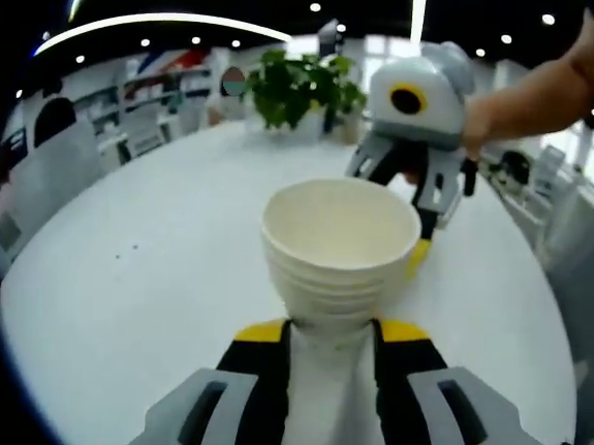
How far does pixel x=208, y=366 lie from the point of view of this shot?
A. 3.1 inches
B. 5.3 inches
B. 5.3 inches
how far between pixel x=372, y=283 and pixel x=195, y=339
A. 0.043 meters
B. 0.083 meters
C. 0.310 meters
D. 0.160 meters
D. 0.160 meters
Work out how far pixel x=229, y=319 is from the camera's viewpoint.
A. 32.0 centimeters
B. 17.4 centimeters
B. 17.4 centimeters
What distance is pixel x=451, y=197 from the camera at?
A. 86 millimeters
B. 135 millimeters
B. 135 millimeters
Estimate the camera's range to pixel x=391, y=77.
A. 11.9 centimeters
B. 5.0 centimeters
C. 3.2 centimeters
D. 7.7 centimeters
A. 11.9 centimeters
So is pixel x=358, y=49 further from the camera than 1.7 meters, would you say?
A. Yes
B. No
A. Yes
